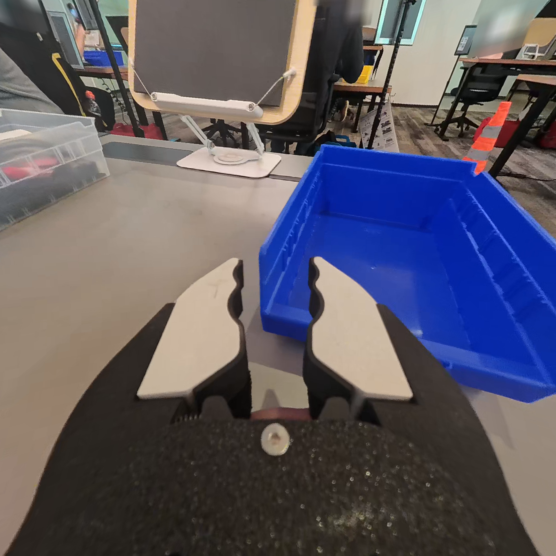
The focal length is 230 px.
So is the point at (x=129, y=113) further from the camera than 58 cm, would you say? Answer: yes
Let me know the depth of the table located at (x=120, y=270). Answer: 29.1 cm
Checking: how far is the point at (x=471, y=138) from my camera right now? Answer: 349.5 cm
